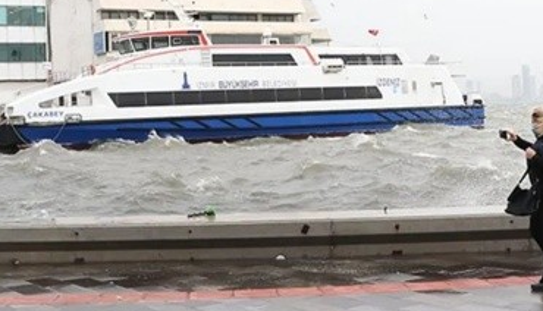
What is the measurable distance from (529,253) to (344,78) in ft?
112

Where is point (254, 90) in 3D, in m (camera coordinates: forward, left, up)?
(39.80, 0.76, 2.95)

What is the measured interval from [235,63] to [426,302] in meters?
34.3

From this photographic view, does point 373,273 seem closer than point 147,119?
Yes

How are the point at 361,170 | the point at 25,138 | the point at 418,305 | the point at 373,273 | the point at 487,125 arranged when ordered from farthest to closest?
the point at 487,125 → the point at 25,138 → the point at 361,170 → the point at 373,273 → the point at 418,305

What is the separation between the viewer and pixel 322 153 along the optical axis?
28.9 metres

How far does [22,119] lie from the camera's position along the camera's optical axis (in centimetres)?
3645

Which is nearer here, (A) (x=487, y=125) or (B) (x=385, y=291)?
(B) (x=385, y=291)

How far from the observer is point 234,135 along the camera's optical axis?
38.7m

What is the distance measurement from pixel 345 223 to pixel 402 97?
36.5 m

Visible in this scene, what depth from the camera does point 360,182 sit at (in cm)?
1968

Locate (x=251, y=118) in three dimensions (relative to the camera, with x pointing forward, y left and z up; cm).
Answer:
(3914, 87, 166)

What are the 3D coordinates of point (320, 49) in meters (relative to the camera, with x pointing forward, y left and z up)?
(42.96, -2.41, 5.21)

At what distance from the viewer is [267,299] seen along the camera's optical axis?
20.9 feet

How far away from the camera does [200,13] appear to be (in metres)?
57.9

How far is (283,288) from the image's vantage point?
6793mm

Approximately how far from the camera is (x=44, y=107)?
3717 cm

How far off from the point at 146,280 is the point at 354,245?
190 cm

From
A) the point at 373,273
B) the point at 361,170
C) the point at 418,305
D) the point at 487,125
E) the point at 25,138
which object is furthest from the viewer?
the point at 487,125

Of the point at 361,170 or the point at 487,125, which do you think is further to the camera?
the point at 487,125

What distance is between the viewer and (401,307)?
19.8 feet

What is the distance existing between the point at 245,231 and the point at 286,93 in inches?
1285

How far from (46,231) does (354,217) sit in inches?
107
